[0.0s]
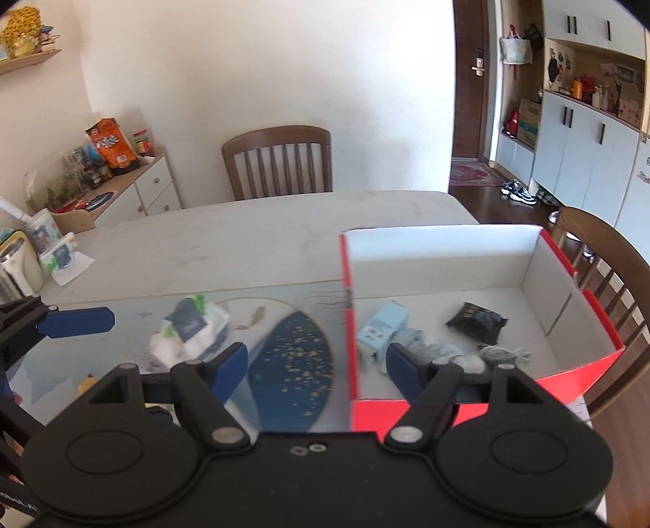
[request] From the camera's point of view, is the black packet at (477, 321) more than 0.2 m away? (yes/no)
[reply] yes
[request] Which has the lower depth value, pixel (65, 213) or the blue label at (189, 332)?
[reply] the blue label at (189, 332)
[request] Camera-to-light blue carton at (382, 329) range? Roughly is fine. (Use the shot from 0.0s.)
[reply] 0.33 m
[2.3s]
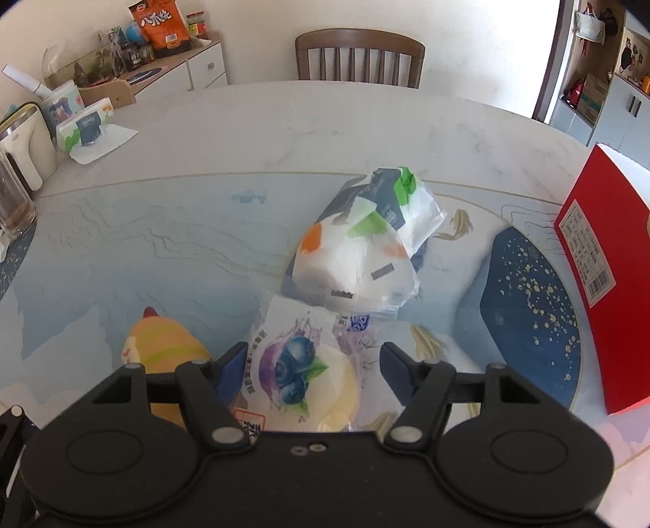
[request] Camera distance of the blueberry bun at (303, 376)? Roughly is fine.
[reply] 0.13 m
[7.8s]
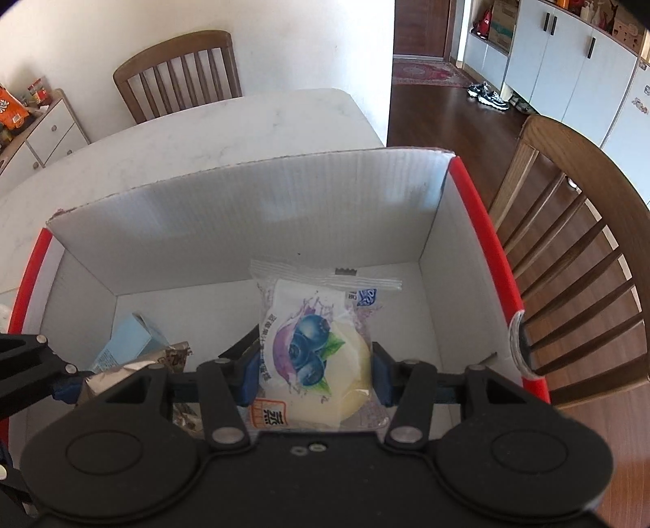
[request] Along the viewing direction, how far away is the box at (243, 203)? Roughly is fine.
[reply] 0.17 m
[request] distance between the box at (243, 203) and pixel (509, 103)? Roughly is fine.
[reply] 2.49 m
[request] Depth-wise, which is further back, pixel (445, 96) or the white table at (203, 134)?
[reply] pixel (445, 96)
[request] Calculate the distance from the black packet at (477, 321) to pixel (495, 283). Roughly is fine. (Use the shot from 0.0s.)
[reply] 0.11 m
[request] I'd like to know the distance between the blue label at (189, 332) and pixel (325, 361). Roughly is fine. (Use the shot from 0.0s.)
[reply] 0.17 m
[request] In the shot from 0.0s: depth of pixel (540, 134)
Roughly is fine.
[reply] 1.73 m
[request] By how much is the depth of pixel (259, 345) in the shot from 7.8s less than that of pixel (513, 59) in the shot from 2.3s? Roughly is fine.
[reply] 0.63 m
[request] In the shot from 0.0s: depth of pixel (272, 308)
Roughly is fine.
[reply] 0.42 m
